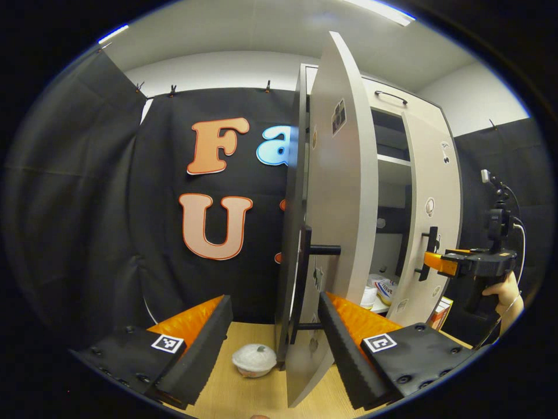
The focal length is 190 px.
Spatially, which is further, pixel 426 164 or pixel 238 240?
pixel 238 240

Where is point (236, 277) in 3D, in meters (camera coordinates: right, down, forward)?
(-0.188, 0.345, 0.769)

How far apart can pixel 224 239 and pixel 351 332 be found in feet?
2.400

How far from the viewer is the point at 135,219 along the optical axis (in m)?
0.615

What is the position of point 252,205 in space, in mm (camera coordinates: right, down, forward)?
(-109, -18, 759)

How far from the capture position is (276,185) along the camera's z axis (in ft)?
2.531

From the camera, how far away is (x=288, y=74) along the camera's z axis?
2.889 ft

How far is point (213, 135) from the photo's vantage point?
0.737 meters

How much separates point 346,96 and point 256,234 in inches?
27.16

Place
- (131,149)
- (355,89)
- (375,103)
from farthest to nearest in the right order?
(131,149) > (375,103) > (355,89)

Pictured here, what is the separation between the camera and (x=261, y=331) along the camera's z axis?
72.5 cm

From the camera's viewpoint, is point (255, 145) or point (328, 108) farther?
point (255, 145)

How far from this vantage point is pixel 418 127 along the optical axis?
303 mm

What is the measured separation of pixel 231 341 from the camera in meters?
0.611

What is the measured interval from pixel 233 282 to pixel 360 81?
87.3 cm

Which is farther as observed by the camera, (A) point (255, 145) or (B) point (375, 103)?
(A) point (255, 145)

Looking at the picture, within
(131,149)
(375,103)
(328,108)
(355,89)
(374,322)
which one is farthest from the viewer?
(131,149)

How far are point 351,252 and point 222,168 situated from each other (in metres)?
0.718

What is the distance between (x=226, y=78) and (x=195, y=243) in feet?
3.565

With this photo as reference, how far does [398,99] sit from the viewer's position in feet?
1.314

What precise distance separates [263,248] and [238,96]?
0.849m

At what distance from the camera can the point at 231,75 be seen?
2.758ft

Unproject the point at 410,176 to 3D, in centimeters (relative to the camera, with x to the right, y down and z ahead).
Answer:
(45.5, -13.2, 51.7)
